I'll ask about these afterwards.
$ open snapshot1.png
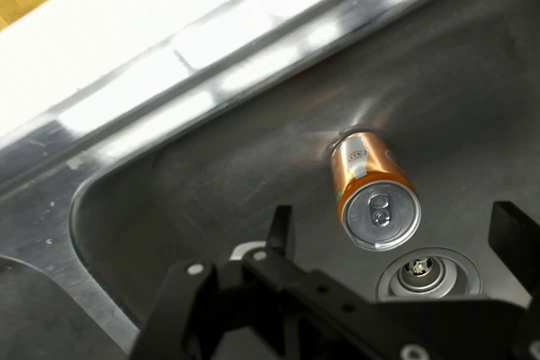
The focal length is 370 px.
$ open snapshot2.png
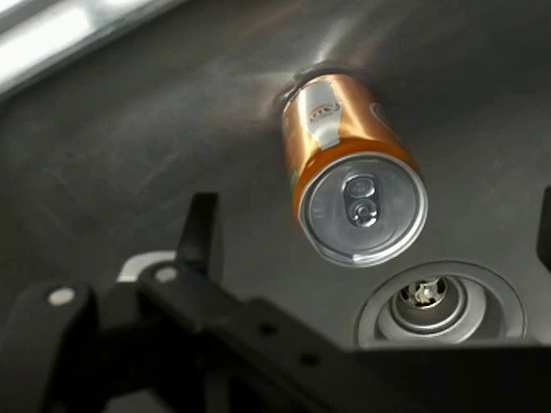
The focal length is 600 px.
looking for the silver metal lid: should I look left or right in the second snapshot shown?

right

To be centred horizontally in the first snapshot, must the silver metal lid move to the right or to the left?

left

